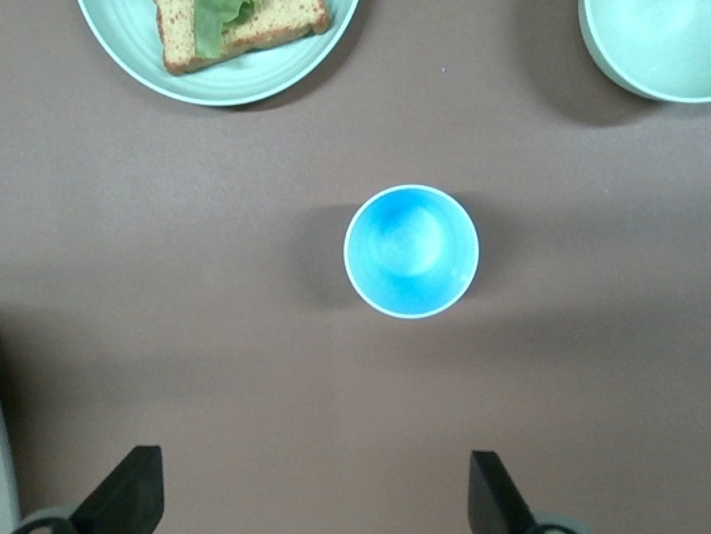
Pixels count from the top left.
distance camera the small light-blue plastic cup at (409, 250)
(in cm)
Somewhere near 38.0 centimeters.
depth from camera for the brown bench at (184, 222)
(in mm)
About 390 millimeters from the camera.
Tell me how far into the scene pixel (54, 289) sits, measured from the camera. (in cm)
I'd say 40.3 centimeters.
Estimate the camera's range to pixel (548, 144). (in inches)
14.5 inches or so.
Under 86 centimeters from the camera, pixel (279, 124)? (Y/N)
Y
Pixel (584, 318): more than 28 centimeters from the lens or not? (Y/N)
Y
